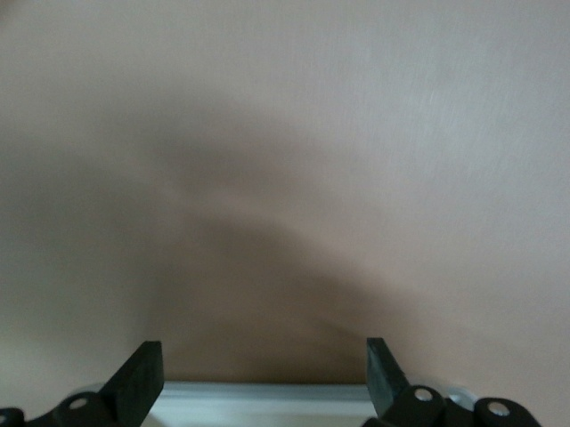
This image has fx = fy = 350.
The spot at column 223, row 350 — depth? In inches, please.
11.2 inches.
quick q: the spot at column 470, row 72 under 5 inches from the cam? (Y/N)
N.
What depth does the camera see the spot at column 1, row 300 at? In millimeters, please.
290 millimeters.
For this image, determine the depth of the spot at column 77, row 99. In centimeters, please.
23.3 centimeters.
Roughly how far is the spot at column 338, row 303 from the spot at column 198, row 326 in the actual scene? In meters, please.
0.115 meters.
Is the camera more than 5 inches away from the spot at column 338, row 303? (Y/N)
Y.
